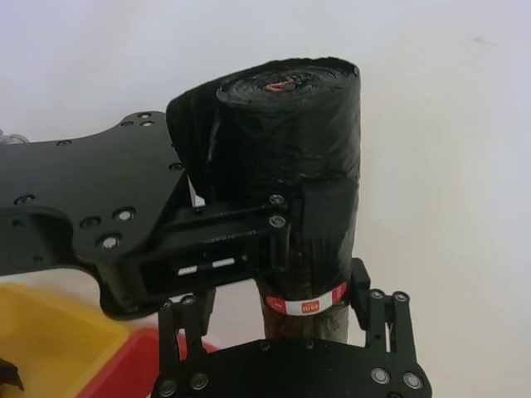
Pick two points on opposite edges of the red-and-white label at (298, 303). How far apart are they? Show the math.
True size ≈ 3.1 cm
Endpoints: (272, 308), (343, 296)
Size in pixels = √((343 - 272)² + (308 - 296)²) = 72 px
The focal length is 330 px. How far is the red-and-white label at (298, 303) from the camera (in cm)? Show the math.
Distance from the camera = focal length · true size / size in pixels = 330 · 3.1 / 72 = 14.2 cm
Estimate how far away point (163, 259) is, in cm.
8.2
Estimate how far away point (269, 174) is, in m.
0.10
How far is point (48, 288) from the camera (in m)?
0.38
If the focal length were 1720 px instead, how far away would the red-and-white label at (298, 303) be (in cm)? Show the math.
Distance from the camera = focal length · true size / size in pixels = 1720 · 3.1 / 72 = 74.1 cm
